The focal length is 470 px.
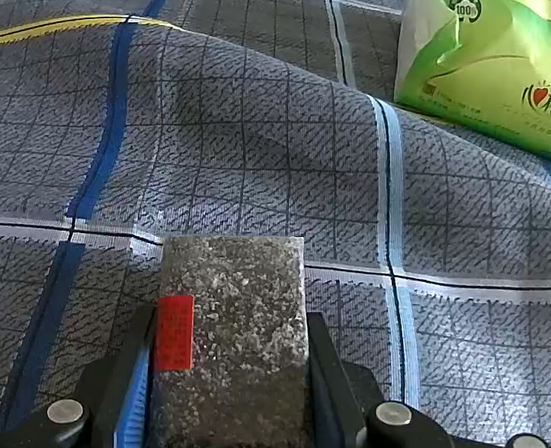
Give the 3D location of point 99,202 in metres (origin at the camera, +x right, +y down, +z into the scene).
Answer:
(-0.059, -0.007, 0.150)

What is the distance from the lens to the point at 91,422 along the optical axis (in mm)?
77

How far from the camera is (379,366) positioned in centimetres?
12.8

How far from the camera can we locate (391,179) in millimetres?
157

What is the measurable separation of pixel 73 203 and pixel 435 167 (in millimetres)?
125

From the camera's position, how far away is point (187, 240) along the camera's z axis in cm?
11.8

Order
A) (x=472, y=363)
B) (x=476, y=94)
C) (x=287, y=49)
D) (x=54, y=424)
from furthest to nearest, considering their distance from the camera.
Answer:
(x=287, y=49), (x=476, y=94), (x=472, y=363), (x=54, y=424)

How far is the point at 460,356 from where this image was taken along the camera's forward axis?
134 millimetres

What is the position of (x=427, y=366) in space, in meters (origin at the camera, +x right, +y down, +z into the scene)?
(0.046, 0.042, 0.130)

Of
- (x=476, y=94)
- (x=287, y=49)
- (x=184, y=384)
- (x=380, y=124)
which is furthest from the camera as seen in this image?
(x=287, y=49)

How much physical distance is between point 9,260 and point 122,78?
86 mm

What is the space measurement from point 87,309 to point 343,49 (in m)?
0.185

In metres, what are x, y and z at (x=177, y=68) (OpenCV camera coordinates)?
(-0.037, -0.060, 0.171)

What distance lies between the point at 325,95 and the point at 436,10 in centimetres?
7.3

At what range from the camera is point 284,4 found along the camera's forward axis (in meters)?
0.260

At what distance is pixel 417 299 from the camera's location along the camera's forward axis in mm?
144

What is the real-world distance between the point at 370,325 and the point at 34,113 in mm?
154

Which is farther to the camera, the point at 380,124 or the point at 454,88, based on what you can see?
the point at 454,88

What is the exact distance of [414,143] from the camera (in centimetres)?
15.8

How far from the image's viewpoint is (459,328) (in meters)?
0.140

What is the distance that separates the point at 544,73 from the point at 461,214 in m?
0.085

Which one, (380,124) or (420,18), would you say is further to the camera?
(420,18)

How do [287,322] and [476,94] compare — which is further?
[476,94]
